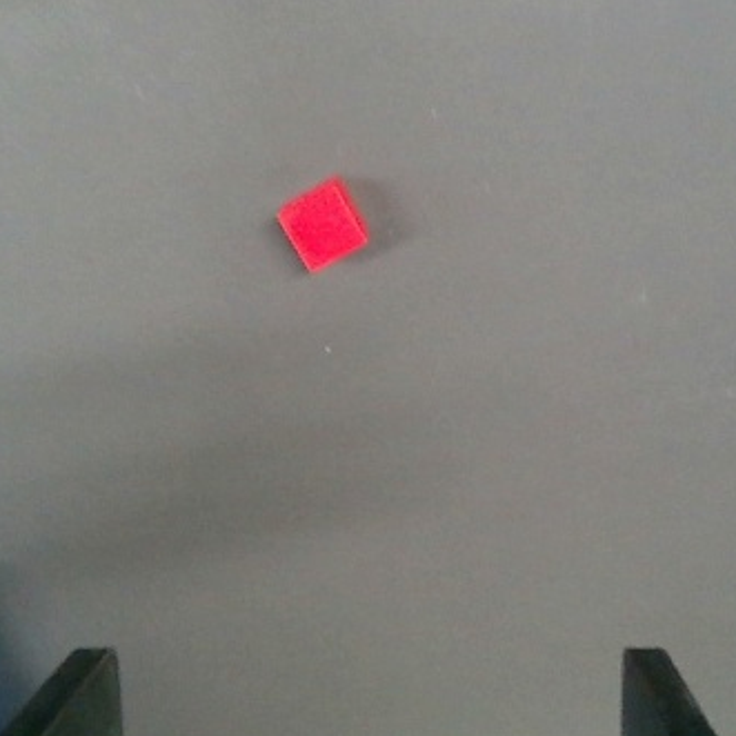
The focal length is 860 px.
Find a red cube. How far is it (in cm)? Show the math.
Position in the image: (323, 223)
Opposite edges: (305, 191), (340, 256)
Apparent size = √((340 − 305)² + (256 − 191)²) = 74 px
True size ≈ 4.0 cm
Depth = focal length × true size / apparent size = 860 × 4.0 / 74 = 46.5 cm
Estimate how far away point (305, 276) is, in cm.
50.0
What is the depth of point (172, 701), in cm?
59.6
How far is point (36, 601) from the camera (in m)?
0.565
